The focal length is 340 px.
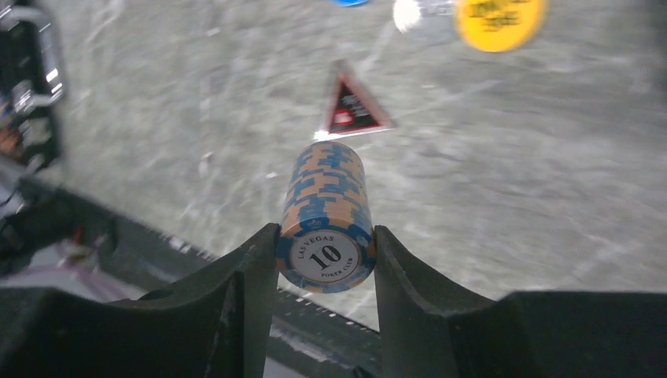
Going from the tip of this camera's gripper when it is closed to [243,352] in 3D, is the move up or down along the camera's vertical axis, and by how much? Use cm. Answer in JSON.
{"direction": "down", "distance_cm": 2.6}

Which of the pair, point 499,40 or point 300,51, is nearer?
point 499,40

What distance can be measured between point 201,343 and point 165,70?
0.355 metres

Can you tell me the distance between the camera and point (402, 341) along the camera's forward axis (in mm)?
76

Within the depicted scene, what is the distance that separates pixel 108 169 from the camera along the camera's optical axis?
1.448 feet

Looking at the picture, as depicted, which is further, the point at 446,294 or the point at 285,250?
the point at 285,250

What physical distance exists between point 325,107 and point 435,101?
9.3 centimetres

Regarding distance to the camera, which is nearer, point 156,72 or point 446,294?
point 446,294

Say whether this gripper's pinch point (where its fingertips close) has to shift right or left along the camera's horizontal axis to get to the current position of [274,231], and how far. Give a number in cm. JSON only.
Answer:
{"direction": "left", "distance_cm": 1.9}

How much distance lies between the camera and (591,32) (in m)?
0.210

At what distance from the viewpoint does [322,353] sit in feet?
1.309

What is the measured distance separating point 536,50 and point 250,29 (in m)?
0.226

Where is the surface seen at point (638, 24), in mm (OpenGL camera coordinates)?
(177, 97, -200)

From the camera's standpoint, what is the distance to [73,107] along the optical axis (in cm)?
42.5

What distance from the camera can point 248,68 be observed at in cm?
31.1

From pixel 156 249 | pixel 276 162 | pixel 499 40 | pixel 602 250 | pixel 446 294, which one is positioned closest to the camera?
pixel 446 294

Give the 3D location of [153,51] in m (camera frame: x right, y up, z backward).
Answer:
(-0.190, 0.139, -0.346)

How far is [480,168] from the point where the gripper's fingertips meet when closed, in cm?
16.6

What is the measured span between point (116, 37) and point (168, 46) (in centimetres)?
7.4

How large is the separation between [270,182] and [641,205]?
299 millimetres

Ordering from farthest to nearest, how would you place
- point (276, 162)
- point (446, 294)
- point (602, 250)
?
point (276, 162) > point (602, 250) > point (446, 294)

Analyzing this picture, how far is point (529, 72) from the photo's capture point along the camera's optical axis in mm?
229

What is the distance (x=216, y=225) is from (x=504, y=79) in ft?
1.078

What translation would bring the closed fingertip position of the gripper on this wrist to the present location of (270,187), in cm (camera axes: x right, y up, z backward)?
(-6.4, 1.8, -19.9)

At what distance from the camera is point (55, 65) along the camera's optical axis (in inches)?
15.93

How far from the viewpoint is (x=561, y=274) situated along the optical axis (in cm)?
26.7

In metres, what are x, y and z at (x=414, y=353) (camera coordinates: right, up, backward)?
(0.014, -0.031, -0.064)
